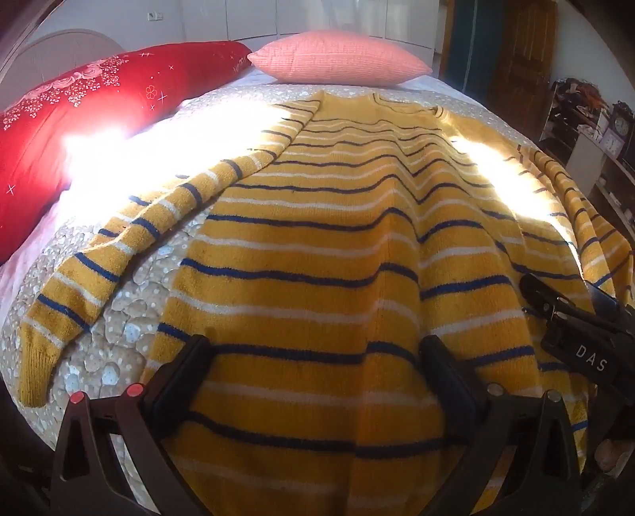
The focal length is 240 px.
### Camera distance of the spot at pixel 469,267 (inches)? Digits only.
4.3

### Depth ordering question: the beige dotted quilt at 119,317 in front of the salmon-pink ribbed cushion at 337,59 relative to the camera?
yep

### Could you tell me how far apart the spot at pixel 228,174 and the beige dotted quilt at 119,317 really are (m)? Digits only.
0.128

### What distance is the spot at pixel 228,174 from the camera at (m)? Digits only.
0.170

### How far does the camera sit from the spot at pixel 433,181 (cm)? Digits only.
16.1

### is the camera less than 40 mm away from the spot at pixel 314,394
nope

